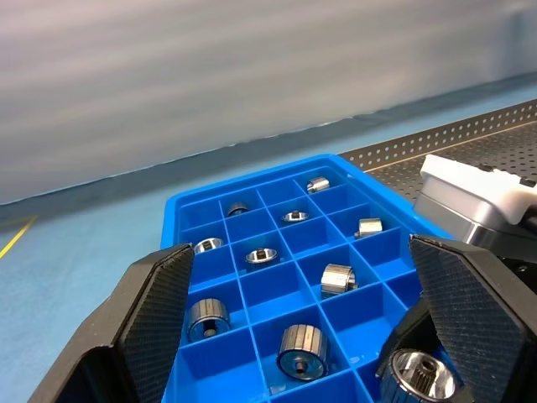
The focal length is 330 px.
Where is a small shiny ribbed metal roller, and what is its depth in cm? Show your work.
Pixel: (304, 348)
Opposite edges: (301, 379), (305, 325)
Size in the image = √((305 − 301)² + (379 − 325)²) = 54 px
True size ≈ 3.5 cm
Depth = focal length × true size ÷ size in the image = 330 × 3.5 ÷ 54 = 21.4 cm
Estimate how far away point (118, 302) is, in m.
0.068
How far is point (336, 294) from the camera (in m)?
0.274
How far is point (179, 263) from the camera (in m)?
0.091
